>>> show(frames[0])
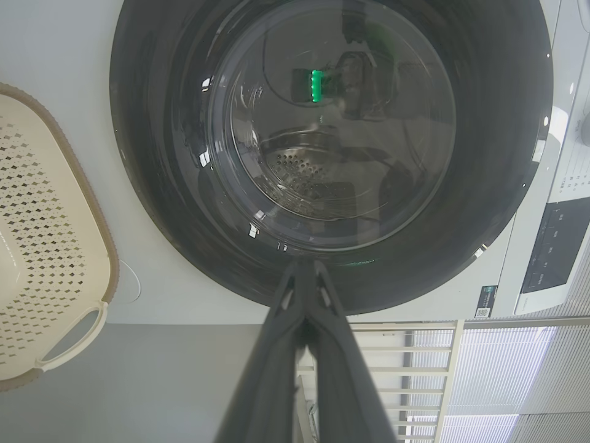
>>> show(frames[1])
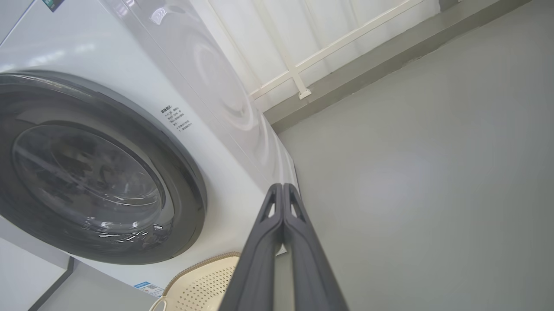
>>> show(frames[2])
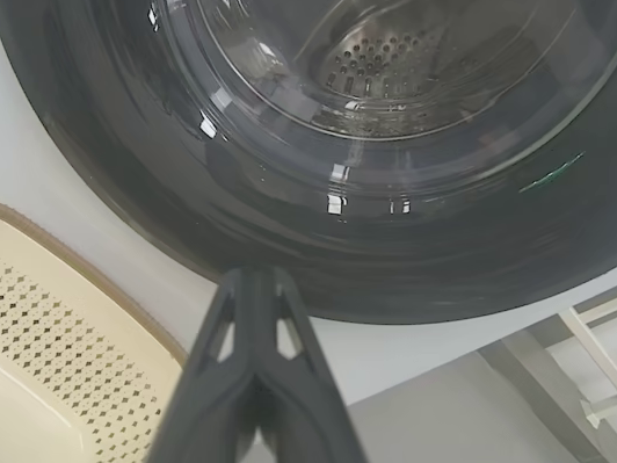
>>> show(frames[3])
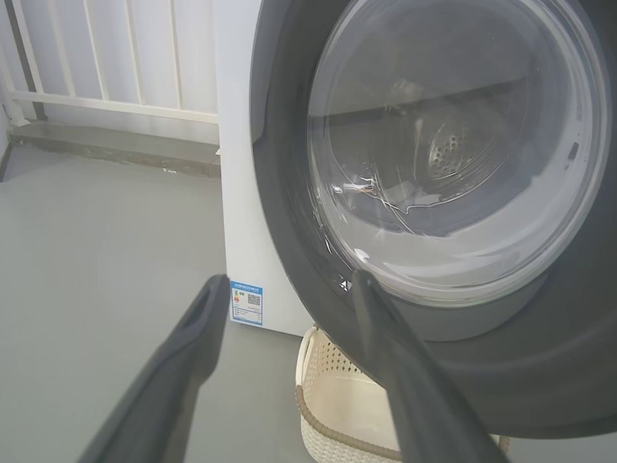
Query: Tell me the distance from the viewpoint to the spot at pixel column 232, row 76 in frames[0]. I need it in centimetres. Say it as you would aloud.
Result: thirty-seven centimetres
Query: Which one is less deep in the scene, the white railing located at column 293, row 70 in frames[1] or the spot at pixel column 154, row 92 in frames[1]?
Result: the spot at pixel column 154, row 92 in frames[1]
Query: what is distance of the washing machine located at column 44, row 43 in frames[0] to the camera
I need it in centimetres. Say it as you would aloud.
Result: thirty-six centimetres
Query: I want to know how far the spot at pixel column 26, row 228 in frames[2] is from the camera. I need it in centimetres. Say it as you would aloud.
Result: forty-five centimetres
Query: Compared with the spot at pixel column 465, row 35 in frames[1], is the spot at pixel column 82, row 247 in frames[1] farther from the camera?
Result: no
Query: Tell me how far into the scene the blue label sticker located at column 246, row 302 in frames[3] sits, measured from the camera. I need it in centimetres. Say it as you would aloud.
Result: sixty-four centimetres
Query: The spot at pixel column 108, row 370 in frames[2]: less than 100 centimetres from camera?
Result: yes
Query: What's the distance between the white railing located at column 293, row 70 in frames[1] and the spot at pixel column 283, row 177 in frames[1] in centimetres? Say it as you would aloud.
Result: eighty centimetres
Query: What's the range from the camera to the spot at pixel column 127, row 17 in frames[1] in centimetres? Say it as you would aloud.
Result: twenty-nine centimetres
